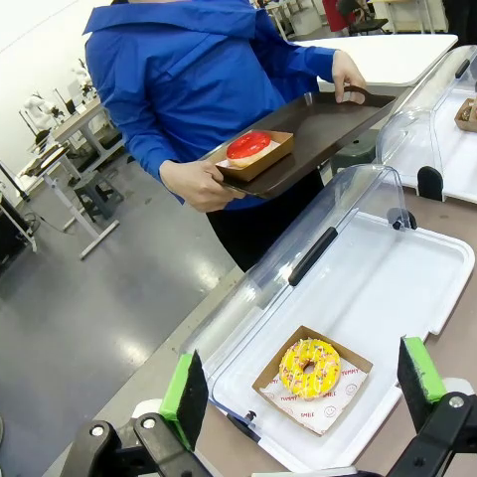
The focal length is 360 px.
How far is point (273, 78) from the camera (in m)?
0.86
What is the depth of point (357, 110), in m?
0.70
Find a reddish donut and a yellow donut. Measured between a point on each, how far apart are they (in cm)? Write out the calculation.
Reddish donut: at (254, 141), depth ≈ 64.6 cm
Yellow donut: at (303, 353), depth ≈ 53.2 cm
Gap across the image ≈ 36.6 cm
Depth gap = 64.6 - 53.2 = 11.4 cm
Total distance = sqrt(gap across the image^2 + depth gap^2) = sqrt(36.6^2 + 11.4^2) = 38.3 cm
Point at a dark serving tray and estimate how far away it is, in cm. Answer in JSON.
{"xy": [323, 124], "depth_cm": 69.9}
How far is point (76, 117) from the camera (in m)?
3.31
